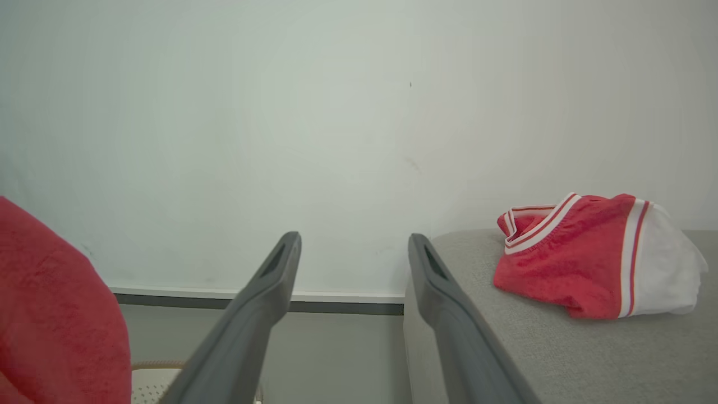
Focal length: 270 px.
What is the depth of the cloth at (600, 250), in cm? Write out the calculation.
Physical size ≈ 12.4 cm
Opposite edges: (599, 317), (602, 197)
Size in the image = √((602 - 599)² + (317 - 197)²) = 120 px
Depth = focal length × physical size / size in the image = 270 × 12.4 / 120 = 27.9 cm
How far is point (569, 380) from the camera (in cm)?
23.3
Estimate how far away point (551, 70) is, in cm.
50.9
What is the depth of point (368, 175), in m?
0.620
